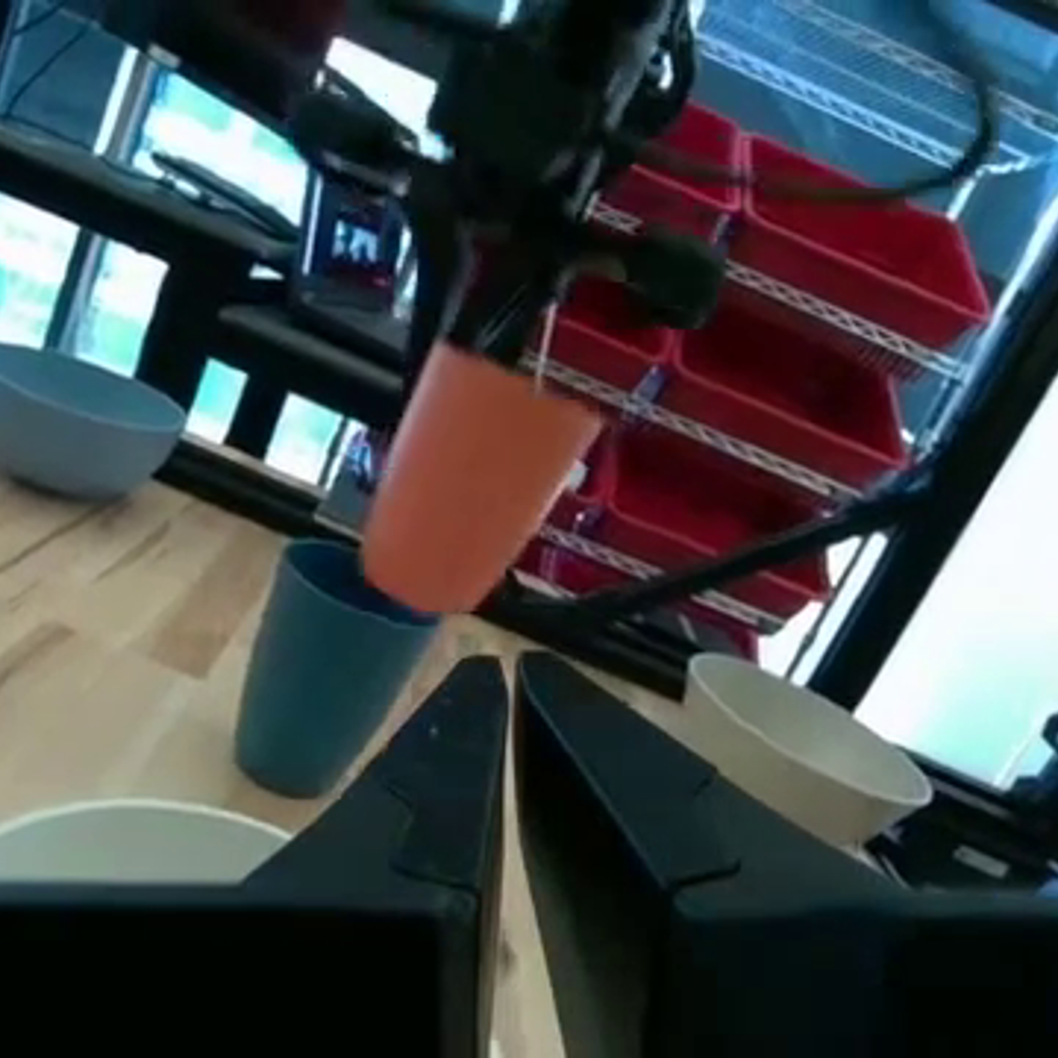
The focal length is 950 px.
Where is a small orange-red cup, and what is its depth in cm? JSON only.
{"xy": [495, 439], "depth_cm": 38.5}
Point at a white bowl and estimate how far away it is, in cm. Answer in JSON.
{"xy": [836, 792], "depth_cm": 57.1}
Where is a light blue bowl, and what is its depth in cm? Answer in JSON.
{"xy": [77, 427], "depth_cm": 62.1}
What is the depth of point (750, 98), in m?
1.798
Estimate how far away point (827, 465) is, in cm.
206.5
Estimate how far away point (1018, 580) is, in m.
2.509
